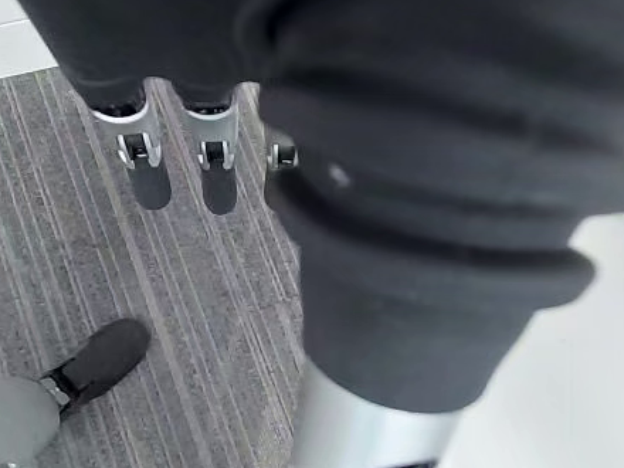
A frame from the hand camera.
**distance the spot at pixel (114, 292) and the spot at pixel (281, 176)
In mm, please.**
It comes to 557 mm.

**Measured from the camera, is the spot at pixel (2, 420) farther than the spot at pixel (80, 31)? Yes or no?**
Yes

**Find the distance between the spot at pixel (467, 335) and the camera. In mm, please.**
Around 63 mm.

**I want to know how far the spot at pixel (114, 292) is from the camera. In mm, please.**
The camera is 556 mm from the spot at pixel (114, 292).

**Quick one: depth of the spot at pixel (491, 134) (mm)?**
Roughly 53 mm.

**distance the spot at pixel (80, 31) and the spot at pixel (2, 420)
In mm, please.**
Around 316 mm, point to point.

**Would you say the spot at pixel (281, 176) lies more than 94 mm from where the camera is? Yes or no?**
No

**Measure how far the spot at pixel (230, 47) and the spot at pixel (467, 335) are from each other. In mm, please.**
61 mm or so.

